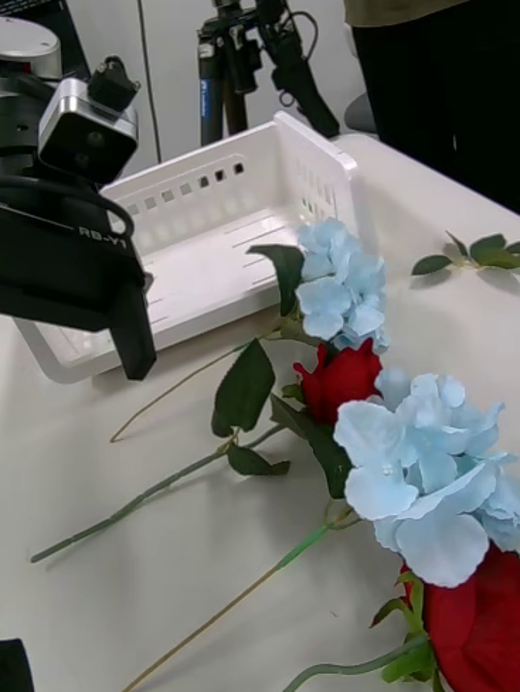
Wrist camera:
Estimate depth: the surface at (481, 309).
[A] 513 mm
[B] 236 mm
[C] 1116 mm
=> A
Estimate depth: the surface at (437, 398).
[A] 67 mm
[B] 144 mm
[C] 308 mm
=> C
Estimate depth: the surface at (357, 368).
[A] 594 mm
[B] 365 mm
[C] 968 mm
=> B
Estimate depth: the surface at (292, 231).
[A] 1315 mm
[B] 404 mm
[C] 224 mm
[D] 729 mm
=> D
